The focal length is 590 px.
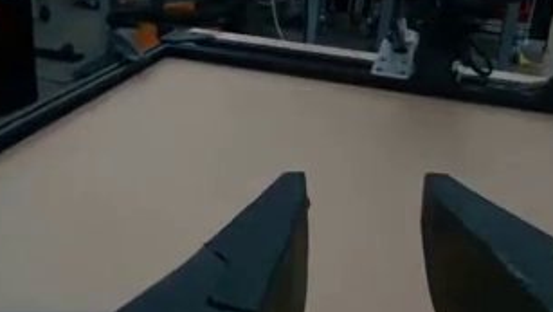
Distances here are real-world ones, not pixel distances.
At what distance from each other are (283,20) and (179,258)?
2.76 m

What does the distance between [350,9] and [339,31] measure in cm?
13.2

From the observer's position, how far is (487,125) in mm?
648

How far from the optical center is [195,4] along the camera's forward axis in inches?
102.24

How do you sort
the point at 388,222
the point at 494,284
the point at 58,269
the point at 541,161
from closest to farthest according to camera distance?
1. the point at 494,284
2. the point at 58,269
3. the point at 388,222
4. the point at 541,161

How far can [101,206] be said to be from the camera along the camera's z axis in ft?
1.49

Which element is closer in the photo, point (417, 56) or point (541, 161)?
point (541, 161)

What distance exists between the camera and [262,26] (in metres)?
2.97

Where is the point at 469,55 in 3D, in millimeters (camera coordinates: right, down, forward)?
(248, -129, 724)

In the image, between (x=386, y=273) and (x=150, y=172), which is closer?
(x=386, y=273)

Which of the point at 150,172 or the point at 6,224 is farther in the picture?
the point at 150,172

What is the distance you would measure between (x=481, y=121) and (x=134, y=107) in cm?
39.1

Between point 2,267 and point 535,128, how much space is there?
543mm

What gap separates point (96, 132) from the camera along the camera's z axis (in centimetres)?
57.5

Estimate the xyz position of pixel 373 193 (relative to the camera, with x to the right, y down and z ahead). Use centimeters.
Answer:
(8.2, 3.1, 49.1)

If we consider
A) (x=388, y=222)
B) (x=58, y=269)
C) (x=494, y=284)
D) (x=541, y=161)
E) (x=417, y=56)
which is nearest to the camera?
(x=494, y=284)

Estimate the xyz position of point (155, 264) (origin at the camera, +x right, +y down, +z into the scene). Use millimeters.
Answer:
(-77, 69, 394)

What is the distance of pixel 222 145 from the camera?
0.56 meters

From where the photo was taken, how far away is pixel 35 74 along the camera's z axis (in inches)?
105.59

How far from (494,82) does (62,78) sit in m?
2.59

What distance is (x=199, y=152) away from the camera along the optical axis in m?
0.55

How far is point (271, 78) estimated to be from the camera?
2.467 ft

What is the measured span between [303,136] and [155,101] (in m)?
0.18
